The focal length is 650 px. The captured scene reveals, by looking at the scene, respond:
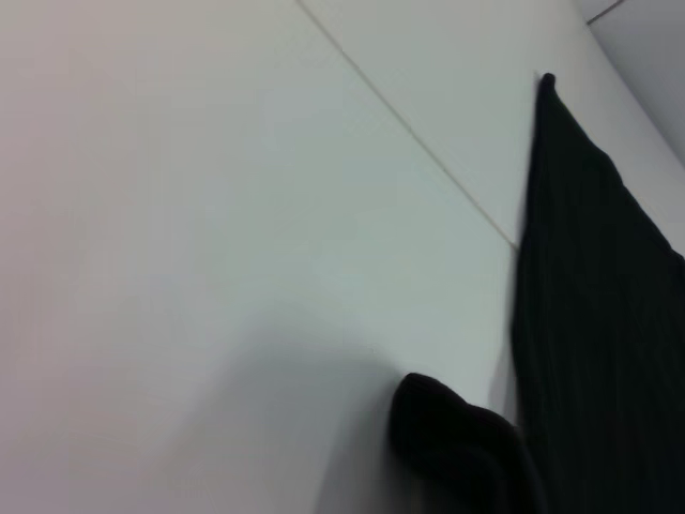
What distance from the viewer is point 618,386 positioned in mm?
408

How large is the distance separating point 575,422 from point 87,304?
0.267m

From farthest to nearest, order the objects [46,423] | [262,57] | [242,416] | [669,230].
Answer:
[669,230] > [262,57] > [242,416] > [46,423]

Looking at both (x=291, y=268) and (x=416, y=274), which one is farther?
(x=416, y=274)

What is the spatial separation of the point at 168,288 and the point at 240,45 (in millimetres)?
129

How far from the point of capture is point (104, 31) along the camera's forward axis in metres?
0.225

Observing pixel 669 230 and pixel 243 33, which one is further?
pixel 669 230

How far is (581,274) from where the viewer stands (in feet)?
1.456

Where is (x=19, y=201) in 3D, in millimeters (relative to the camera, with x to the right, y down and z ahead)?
(-84, -16, 176)

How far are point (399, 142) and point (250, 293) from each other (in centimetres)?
15.9

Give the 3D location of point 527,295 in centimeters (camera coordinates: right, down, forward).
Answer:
(10.9, 2.0, 37.1)

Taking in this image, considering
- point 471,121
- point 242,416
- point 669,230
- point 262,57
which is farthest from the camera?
point 669,230

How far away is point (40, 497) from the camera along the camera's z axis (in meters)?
0.149

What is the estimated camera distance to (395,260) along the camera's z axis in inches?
11.66

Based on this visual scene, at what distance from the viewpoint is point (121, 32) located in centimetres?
23.1

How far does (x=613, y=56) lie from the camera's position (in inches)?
32.50

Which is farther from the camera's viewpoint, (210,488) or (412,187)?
(412,187)

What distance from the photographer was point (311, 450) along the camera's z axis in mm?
214

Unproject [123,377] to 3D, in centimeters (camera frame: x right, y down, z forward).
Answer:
(-5.7, 3.1, 17.6)

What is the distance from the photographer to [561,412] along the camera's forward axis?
1.115ft

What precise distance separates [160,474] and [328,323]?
0.091m

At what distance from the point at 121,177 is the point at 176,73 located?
2.30 inches

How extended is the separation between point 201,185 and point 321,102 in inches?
4.04
